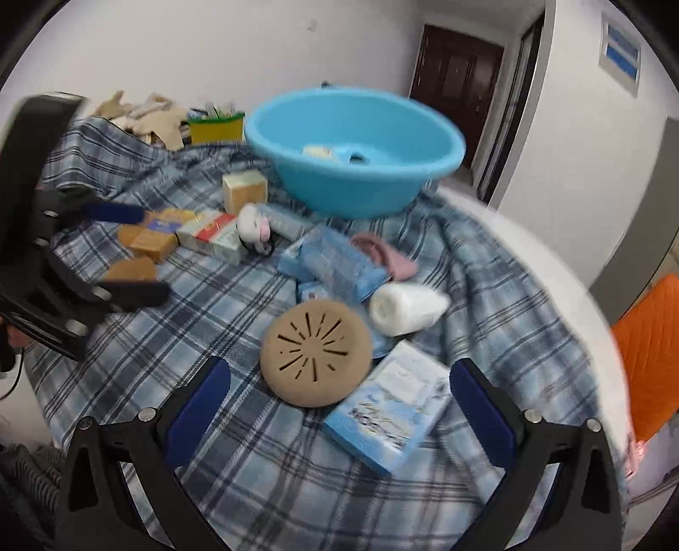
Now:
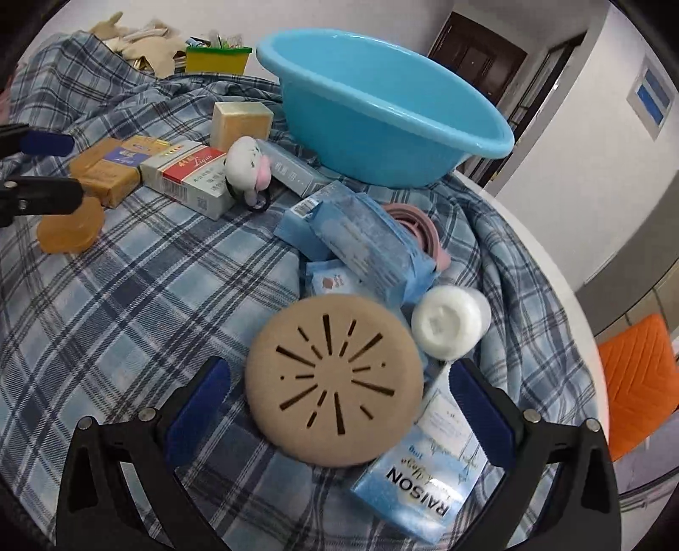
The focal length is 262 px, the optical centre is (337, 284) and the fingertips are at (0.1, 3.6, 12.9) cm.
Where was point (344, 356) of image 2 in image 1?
[318, 336]
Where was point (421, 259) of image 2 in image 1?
[369, 269]
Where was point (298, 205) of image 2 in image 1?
[291, 247]
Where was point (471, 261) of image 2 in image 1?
[439, 265]
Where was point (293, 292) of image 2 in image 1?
[292, 304]
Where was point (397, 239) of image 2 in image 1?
[349, 259]
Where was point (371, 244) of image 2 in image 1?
[333, 266]
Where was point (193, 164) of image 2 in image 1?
[216, 228]
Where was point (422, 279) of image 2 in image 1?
[374, 283]
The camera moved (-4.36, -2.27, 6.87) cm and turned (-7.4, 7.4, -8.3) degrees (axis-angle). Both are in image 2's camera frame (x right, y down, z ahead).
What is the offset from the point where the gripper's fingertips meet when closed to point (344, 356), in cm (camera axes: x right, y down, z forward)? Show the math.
Same point in image 1: (318, 336)
Lens distortion: small
With the camera's turn undone = (318, 336) rotated by (7.4, -7.4, 8.3) degrees = (279, 297)
Shift in x = 279 - 344 = -65 px
Pixels from centre = 279 - 337 = -58 px
Depth = (focal length × move right - pixels from centre × move ahead) / shift = (262 × (-4.36) - (-58) × 6.87) / (-65) = (-1142.32 - (-398.46)) / (-65) = -743.86 / (-65) = 11.4 cm
Right of the camera = (x - centre x) × depth / focal length = (344 - 337) × 11.4 / 262 = 0.3 cm
Down from the camera = (y - centre y) × depth / focal length = (356 - 284) × 11.4 / 262 = 3.1 cm
Offset = (right, down, depth) - fingertips = (0.3, 3.1, 11.4) - (0.1, 3.6, 12.9) = (0.2, -0.5, -1.5) cm
Would closing now pinch that exact spot? yes
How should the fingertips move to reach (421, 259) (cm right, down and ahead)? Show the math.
Same point in image 1: (369, 269)
Lens distortion: small
With the camera's turn undone = (369, 269) rotated by (7.4, -7.4, 8.3) degrees = (340, 237)
Shift in x = 340 - 421 = -81 px
Pixels from centre = 340 - 337 = 3 px
Depth = (focal length × move right - pixels from centre × move ahead) / shift = (262 × (-4.36) - 3 × 6.87) / (-81) = (-1142.32 - 20.61) / (-81) = -1162.93 / (-81) = 14.4 cm
Right of the camera = (x - centre x) × depth / focal length = (421 - 337) × 14.4 / 262 = 4.6 cm
Down from the camera = (y - centre y) × depth / focal length = (259 - 284) × 14.4 / 262 = -1.4 cm
Offset = (right, down, depth) - fingertips = (4.6, -1.4, 14.4) - (0.1, 3.6, 12.9) = (4.5, -5.0, 1.5) cm
Would closing now pinch that exact spot? no
